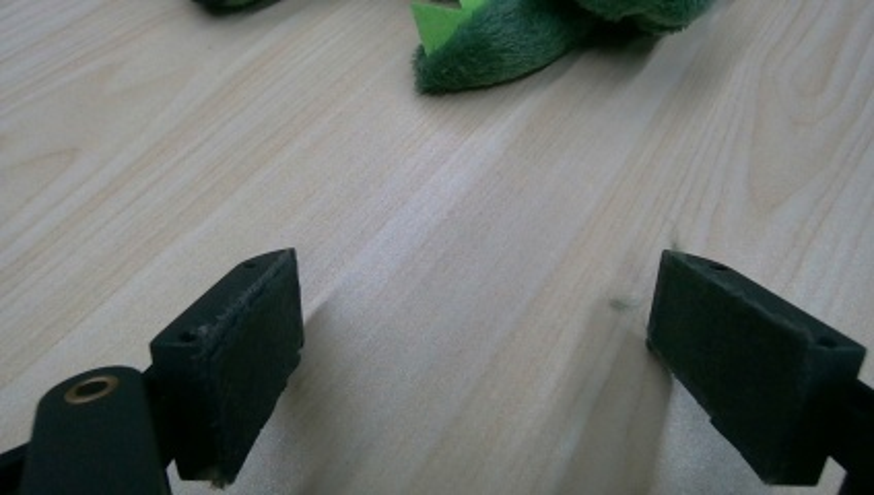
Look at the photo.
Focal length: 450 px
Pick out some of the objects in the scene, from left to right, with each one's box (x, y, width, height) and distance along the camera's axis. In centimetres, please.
- green plush toy: [412, 0, 301, 93]; 12.8 cm
- dark green object: [414, 0, 182, 93]; 12.9 cm
- dark green object: [647, 252, 227, 241]; 6.7 cm

